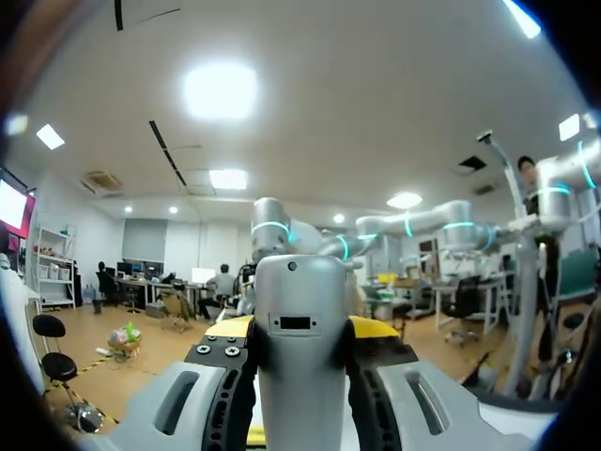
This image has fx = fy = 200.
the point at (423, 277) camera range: 3.91 meters.
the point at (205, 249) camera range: 4.40 meters.
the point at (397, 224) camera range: 0.72 meters.
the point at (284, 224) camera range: 0.51 meters.
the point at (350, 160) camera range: 2.65 meters.
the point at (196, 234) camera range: 4.46 meters.
